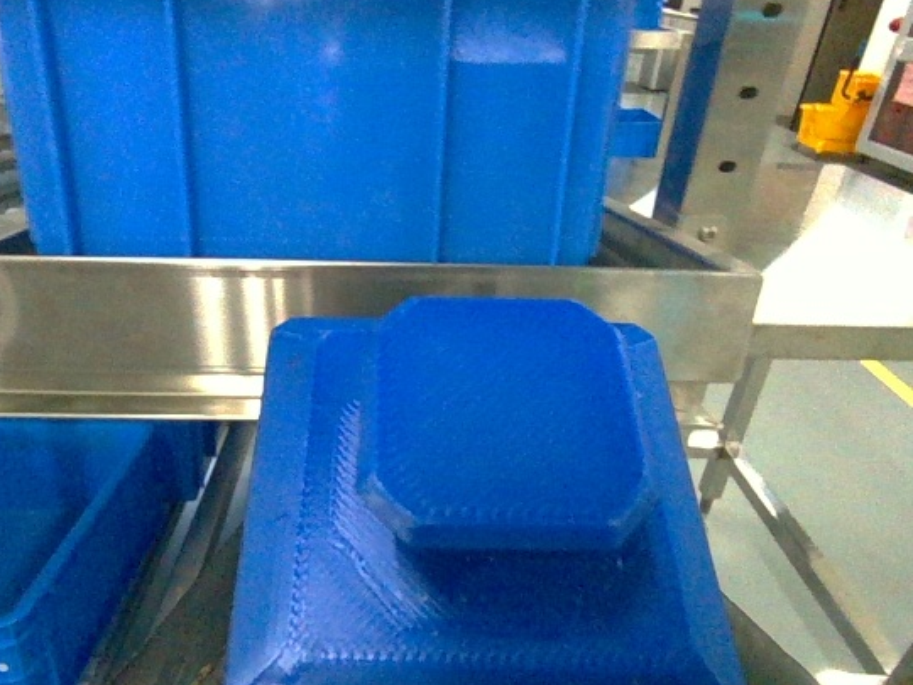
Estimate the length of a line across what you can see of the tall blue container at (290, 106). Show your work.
True size ≈ 31.0 cm
Edges: (9, 106), (616, 106)
Apparent size = 616 - 9 = 607 px
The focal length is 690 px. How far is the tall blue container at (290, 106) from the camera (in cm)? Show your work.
Depth = focal length × true size / apparent size = 690 × 31.0 / 607 = 35.2 cm
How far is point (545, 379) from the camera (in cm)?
6.7
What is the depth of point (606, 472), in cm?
6.2
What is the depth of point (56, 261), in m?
0.36
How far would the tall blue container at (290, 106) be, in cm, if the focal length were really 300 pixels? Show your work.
Depth = focal length × true size / apparent size = 300 × 31.0 / 607 = 15.3 cm
